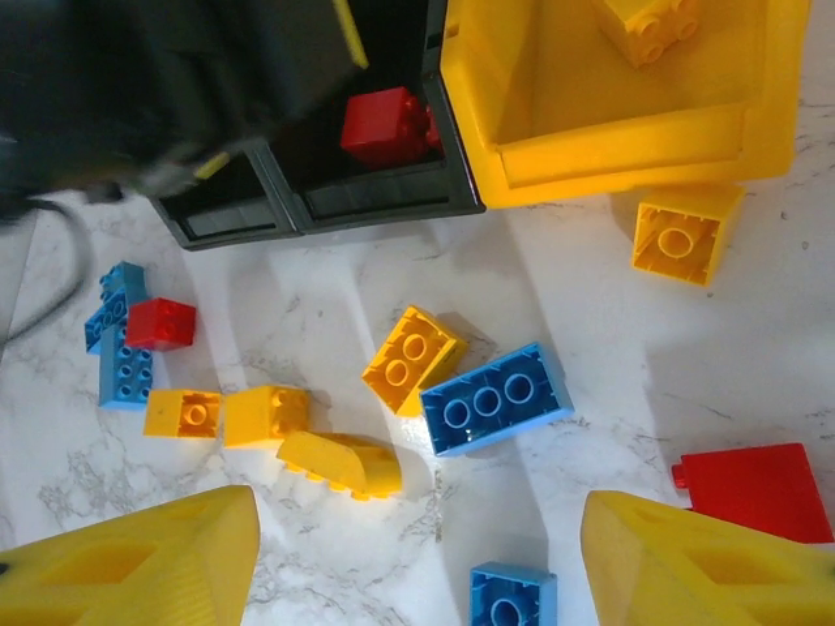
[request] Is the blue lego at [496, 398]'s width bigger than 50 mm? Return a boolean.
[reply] false
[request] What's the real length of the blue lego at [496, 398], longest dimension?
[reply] 66 mm, roughly.
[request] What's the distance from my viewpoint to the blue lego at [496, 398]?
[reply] 233 mm, roughly.
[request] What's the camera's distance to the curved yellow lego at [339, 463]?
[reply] It's 253 mm away.
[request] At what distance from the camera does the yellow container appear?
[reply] Somewhere near 201 mm.
